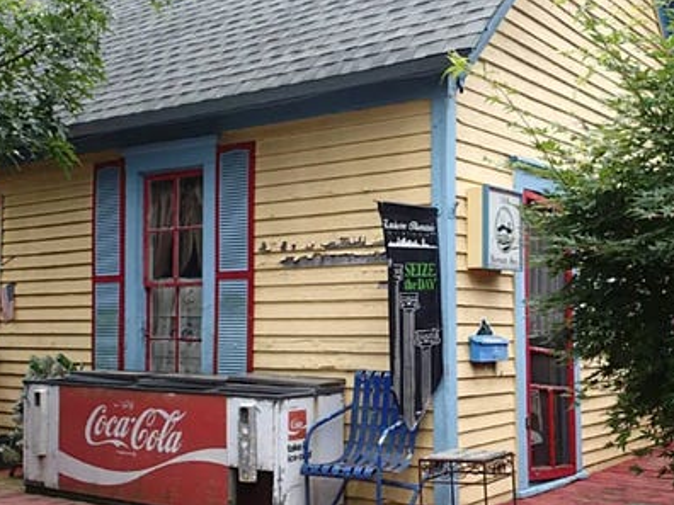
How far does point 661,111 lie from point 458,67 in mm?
821

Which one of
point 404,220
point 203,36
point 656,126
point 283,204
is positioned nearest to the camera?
point 656,126

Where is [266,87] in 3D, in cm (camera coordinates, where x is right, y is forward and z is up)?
(-49, 640, 115)

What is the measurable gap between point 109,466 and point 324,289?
201cm

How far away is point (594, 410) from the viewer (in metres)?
7.54

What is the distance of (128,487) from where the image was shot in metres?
6.30

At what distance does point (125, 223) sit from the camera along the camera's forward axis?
7.70 metres

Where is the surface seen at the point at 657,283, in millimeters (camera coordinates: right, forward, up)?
(1188, 3319, -115)

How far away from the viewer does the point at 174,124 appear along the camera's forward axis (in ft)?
23.9

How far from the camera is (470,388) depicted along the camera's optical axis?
5941 millimetres

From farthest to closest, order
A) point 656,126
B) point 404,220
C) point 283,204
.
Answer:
point 283,204, point 404,220, point 656,126

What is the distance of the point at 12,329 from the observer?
8.64 metres

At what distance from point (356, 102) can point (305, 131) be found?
505 mm

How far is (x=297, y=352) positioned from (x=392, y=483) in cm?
143

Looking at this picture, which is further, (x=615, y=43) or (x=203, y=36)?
(x=203, y=36)

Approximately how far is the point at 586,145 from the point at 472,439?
2811mm

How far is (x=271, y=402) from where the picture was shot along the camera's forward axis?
556cm

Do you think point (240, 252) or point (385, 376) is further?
point (240, 252)

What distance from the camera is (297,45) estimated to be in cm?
687

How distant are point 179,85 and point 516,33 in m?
2.66

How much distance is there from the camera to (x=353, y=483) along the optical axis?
6079 mm

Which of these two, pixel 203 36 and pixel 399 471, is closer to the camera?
pixel 399 471

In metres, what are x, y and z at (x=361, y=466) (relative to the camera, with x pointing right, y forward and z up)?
(0.15, 5.43, -1.31)
